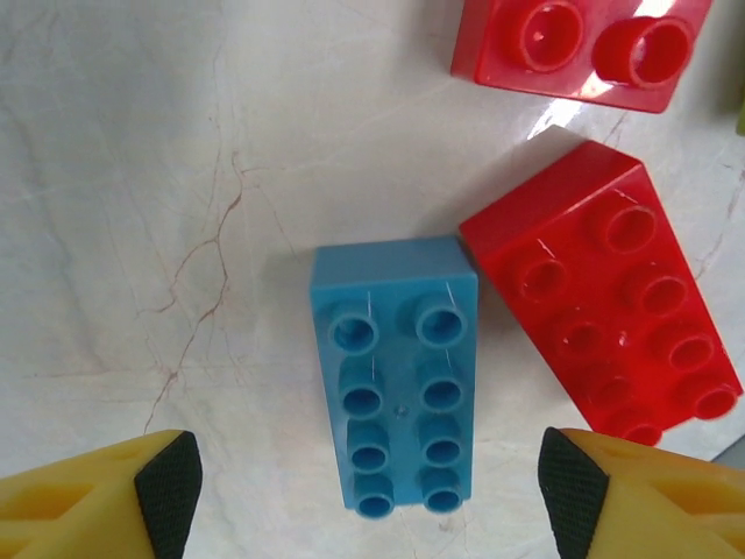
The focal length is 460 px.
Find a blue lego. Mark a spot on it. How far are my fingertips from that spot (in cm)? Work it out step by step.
Where the fingertips would meet: pixel (369, 453), depth: about 9.3 cm
Blue lego: pixel (397, 372), depth: about 9.3 cm
Ahead = object depth - fingertip depth = 9.3 - 9.3 = 0.0 cm
Right of the fingertips: about 0.6 cm
Down from the fingertips: about -1.7 cm
Straight-line distance = sqrt(ahead^2 + right^2 + down^2) = sqrt(0.0^2 + 0.6^2 + (-1.7)^2) = 1.8 cm
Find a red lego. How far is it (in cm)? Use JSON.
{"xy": [604, 291], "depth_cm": 8.5}
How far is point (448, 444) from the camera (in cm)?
10.2
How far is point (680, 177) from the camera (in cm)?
9.5
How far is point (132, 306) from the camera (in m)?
0.11
